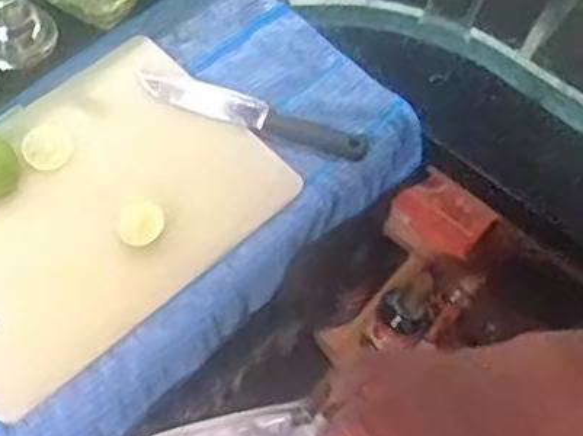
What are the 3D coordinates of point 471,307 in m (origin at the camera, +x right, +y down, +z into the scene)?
(0.246, 0.122, 1.190)

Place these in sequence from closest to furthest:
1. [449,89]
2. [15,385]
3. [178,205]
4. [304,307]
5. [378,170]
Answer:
[15,385], [178,205], [378,170], [449,89], [304,307]

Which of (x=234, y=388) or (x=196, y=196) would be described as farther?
(x=234, y=388)

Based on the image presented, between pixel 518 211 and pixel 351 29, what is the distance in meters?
0.559

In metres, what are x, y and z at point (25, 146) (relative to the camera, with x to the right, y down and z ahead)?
(-0.261, -0.070, 0.780)

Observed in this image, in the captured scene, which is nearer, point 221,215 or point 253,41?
point 221,215

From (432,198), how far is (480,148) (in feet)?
1.011

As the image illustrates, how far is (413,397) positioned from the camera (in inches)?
14.21

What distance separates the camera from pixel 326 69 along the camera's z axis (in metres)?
0.885

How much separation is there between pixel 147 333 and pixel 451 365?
39.9cm

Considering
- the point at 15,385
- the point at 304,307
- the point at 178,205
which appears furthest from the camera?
the point at 304,307

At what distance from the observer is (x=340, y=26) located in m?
1.311

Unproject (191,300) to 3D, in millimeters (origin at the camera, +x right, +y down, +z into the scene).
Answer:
(-91, 73, 736)

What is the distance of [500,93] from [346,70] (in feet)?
1.416

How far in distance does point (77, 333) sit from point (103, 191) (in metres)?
0.139

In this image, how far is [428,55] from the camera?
4.174ft

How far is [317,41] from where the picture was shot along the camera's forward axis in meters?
0.892

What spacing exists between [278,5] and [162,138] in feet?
0.712

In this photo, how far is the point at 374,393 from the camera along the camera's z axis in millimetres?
359

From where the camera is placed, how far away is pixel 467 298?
1152 mm

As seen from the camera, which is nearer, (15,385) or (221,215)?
(15,385)

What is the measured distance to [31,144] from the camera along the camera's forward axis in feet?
2.561

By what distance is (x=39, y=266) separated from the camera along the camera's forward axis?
2.360 feet
